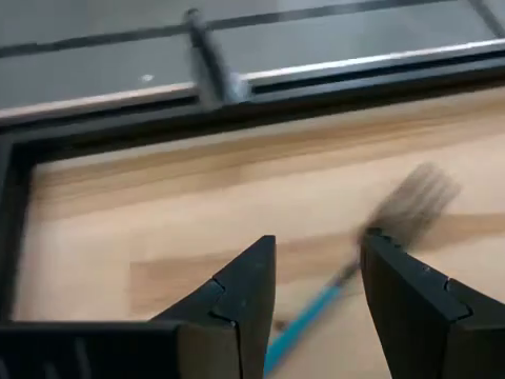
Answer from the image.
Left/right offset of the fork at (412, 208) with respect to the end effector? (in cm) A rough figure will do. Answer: Right: 5 centimeters.
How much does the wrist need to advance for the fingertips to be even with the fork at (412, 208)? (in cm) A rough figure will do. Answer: Around 7 centimeters.
